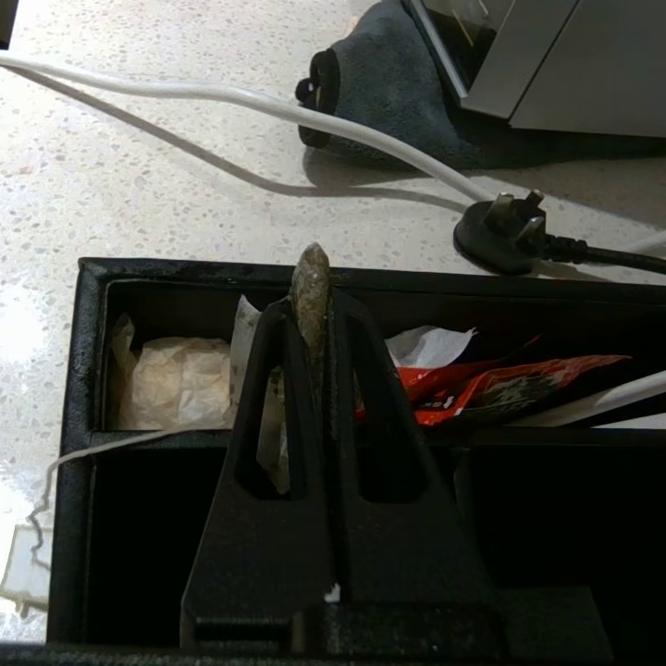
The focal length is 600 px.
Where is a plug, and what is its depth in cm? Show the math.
Location: (499, 234)
Opposite edges: (453, 240), (545, 230)
Size in pixels = sqrt((545 - 453)^2 + (240 - 230)^2) = 93 px
Real size: about 3.8 cm
Distance from the camera = focal length * real size / size in pixels = 600 * 3.8 / 93 = 24.5 cm
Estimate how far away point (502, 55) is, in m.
0.26
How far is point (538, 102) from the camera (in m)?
0.28
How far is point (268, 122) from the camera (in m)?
0.30
